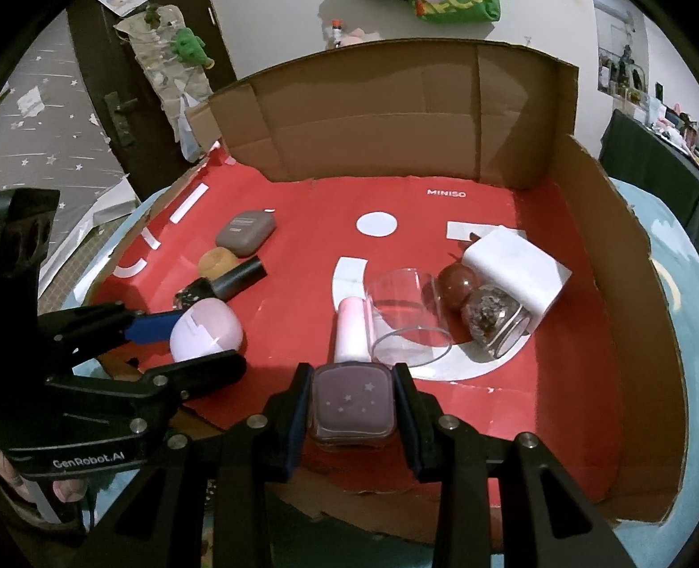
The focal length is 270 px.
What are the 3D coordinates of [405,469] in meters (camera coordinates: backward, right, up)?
(-0.099, 0.025, -0.082)

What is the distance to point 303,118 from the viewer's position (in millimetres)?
236

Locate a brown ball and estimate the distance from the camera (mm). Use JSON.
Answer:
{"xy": [459, 282], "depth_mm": 137}

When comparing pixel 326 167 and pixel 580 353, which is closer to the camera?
pixel 580 353

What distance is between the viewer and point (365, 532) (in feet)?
0.191

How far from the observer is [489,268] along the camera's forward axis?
0.135m

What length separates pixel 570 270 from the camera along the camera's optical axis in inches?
4.79

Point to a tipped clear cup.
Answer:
[408, 318]

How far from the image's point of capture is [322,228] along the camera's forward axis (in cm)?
22.5

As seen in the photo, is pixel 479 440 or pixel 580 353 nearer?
pixel 479 440

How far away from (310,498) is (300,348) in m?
0.090

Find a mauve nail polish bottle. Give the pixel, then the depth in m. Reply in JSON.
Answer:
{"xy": [350, 405], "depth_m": 0.096}

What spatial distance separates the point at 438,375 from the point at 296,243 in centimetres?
15.0

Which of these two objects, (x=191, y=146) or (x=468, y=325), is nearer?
(x=468, y=325)

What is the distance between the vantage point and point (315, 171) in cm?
28.3

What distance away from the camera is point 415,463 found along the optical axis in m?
0.063

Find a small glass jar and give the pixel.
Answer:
(493, 318)

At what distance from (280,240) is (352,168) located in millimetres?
111

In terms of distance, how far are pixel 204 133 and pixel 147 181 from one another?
91.3 cm

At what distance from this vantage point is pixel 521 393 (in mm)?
110

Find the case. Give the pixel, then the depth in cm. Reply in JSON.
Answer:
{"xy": [206, 333], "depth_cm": 12.7}

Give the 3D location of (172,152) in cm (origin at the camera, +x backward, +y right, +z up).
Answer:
(-92.2, -77.9, 59.7)

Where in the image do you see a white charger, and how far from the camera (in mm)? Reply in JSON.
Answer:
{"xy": [515, 264], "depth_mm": 132}
